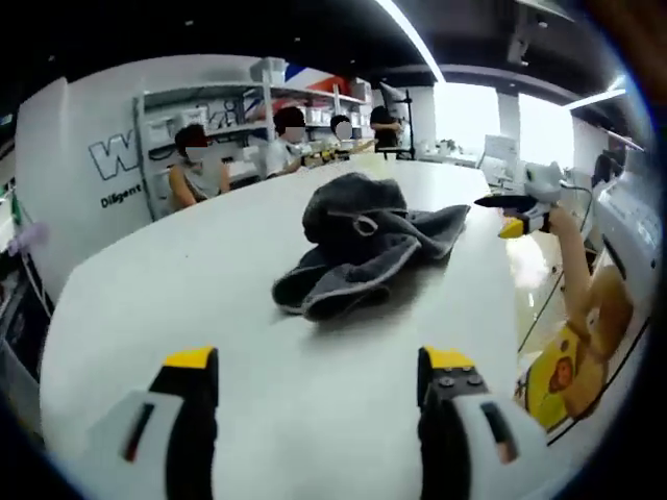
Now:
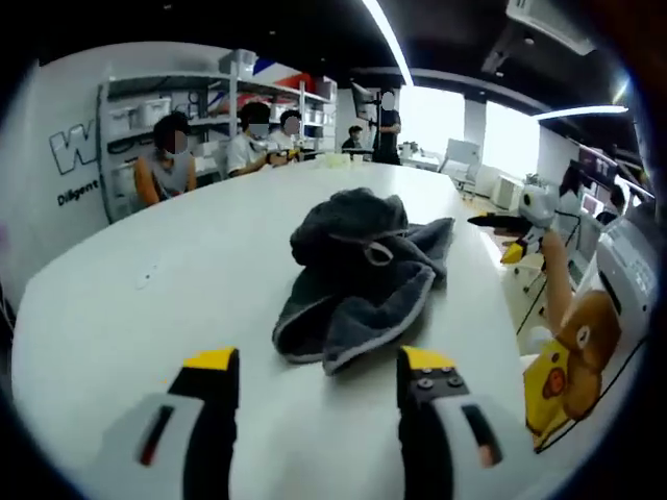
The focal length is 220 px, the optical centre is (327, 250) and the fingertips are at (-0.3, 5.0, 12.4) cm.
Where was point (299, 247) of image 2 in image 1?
[309, 227]
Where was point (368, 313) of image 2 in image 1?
[350, 270]
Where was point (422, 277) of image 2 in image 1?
[405, 245]
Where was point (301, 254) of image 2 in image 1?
[311, 233]
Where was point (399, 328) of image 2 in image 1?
[372, 282]
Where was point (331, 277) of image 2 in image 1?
[333, 250]
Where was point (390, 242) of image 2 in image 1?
[378, 216]
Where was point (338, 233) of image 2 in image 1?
[332, 210]
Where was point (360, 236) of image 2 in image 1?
[349, 211]
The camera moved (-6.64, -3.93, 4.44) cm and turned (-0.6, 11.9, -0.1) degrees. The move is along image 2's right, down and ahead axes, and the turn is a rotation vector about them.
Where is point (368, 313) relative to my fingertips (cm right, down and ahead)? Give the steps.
Same point in image 1: (350, 270)
Lens distortion: small
With the camera's turn undone = (350, 270) rotated by (0.6, -11.9, 0.1) degrees = (304, 268)
Disparity in x = 304 - 368 = -64 px
Pixels from centre = 304 - 327 = -23 px
Depth = (focal length * move right - pixels from centre * move ahead) / disparity = (220 * (-6.64) - (-23) * 4.44) / (-64) = (-1460.8 - (-102.12)) / (-64) = -1358.68 / (-64) = 21.2 cm
Right of the camera ≈ 4.1 cm
Down from the camera ≈ 6.3 cm
From the fingertips = (right, down, depth) - fingertips = (4.1, 6.3, 21.2) - (-0.3, 5.0, 12.4) = (4.4, 1.3, 8.8) cm
Is that point where the fingertips would close? no
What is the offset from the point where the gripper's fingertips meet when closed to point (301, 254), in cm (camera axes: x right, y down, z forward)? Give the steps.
Same point in image 1: (311, 233)
Lens distortion: small
With the camera's turn undone = (311, 233) rotated by (0.6, -11.9, 0.1) degrees = (264, 230)
Disparity in x = 264 - 301 = -37 px
Pixels from centre = 264 - 327 = -63 px
Depth = (focal length * move right - pixels from centre * move ahead) / disparity = (220 * (-6.64) - (-63) * 4.44) / (-37) = (-1460.8 - (-279.72)) / (-37) = -1181.08 / (-37) = 31.9 cm
Right of the camera = (x - centre x) * depth / focal length = (301 - 327) * 31.9 / 220 = -3.8 cm
Down from the camera = (y - centre y) * depth / focal length = (254 - 250) * 31.9 / 220 = 0.6 cm
From the fingertips = (right, down, depth) - fingertips = (-3.8, 0.6, 31.9) - (-0.3, 5.0, 12.4) = (-3.5, -4.4, 19.5) cm
Is that point where the fingertips would close? no
